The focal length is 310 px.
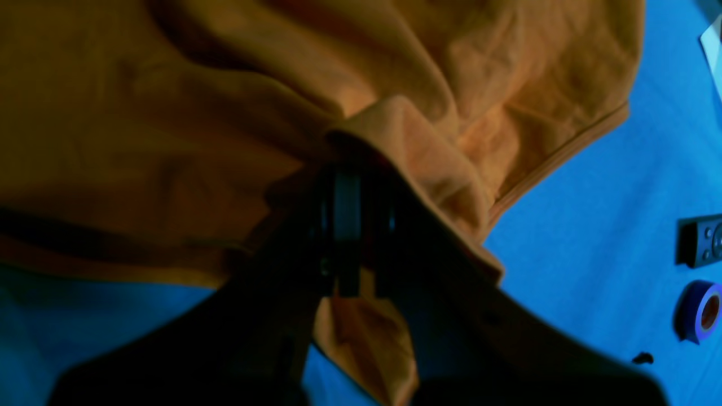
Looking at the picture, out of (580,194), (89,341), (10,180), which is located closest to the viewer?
(10,180)

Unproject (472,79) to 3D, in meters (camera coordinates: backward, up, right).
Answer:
(-0.148, 0.059, 0.053)

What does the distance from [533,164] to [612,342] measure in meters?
0.179

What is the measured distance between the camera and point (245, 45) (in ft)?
0.407

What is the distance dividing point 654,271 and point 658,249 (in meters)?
0.018

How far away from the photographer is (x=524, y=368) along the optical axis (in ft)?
0.152

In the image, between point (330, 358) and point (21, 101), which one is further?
point (330, 358)

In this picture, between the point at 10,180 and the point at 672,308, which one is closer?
the point at 10,180

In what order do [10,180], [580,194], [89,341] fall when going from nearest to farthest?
[10,180] < [89,341] < [580,194]

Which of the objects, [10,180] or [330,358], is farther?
[330,358]

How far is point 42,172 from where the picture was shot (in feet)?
0.377

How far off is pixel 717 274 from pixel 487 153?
0.283 m

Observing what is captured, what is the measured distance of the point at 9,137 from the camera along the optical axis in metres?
0.114

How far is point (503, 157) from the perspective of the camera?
0.171 metres

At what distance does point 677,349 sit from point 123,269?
1.356 feet

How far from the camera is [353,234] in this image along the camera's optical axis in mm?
91

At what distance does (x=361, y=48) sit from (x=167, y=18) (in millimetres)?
80

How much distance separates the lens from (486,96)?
0.154m

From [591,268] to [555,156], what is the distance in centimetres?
11.3

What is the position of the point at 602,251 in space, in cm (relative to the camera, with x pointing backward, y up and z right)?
(-22.9, -3.6, 17.9)

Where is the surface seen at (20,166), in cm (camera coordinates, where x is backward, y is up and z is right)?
(-11.3, 1.4, -12.8)

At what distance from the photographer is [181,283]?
136mm

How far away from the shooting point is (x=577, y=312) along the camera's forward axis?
229mm
